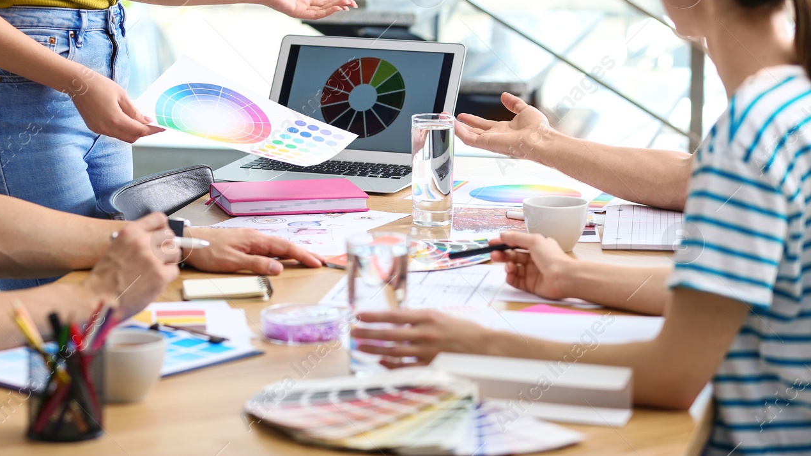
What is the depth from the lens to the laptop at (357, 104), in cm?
385.8
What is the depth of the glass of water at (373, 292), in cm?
298.6
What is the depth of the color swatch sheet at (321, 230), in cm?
345.1
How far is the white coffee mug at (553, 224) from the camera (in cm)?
330.6
